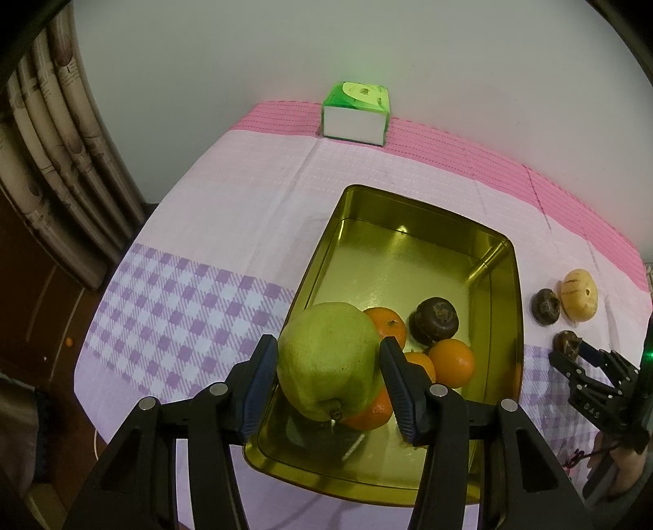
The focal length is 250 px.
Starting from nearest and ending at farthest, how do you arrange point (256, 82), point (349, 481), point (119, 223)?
point (349, 481)
point (256, 82)
point (119, 223)

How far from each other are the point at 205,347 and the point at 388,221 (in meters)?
0.208

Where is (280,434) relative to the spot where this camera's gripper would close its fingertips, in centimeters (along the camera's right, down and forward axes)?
(-3.4, 8.2, 2.6)

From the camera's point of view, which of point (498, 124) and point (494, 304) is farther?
point (498, 124)

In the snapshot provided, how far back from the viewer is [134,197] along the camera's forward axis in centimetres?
77.0

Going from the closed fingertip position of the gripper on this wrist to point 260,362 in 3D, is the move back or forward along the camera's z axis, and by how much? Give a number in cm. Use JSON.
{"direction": "back", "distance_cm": 3.9}

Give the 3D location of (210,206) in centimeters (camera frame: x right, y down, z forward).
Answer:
(-13.6, -8.2, 26.2)

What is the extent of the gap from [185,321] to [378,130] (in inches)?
13.56

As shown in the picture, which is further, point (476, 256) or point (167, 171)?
point (167, 171)

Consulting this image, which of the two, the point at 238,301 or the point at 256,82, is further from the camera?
the point at 256,82

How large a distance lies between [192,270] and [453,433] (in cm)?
24.1

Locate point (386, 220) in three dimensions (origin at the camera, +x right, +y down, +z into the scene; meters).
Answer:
(0.060, -0.057, 0.244)

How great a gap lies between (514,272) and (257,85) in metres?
0.539

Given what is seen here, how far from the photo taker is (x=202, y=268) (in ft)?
0.727

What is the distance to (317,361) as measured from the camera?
0.352 feet

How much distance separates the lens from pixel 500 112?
0.306 meters

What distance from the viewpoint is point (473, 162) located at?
0.345 meters

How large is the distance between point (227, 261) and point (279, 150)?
0.190 meters

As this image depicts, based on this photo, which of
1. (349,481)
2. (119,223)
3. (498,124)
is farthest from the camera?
(119,223)

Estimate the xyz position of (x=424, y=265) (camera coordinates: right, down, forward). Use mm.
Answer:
(95, -11, 234)

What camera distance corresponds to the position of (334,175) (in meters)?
0.294

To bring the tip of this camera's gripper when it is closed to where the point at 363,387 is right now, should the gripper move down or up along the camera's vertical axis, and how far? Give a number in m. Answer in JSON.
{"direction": "down", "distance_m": 0.018}

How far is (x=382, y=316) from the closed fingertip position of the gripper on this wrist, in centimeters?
5.8

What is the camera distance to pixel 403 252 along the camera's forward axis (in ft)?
0.787

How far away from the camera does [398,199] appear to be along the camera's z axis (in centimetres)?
21.5

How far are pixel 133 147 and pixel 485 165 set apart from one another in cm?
99.5

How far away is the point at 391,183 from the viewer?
293 mm
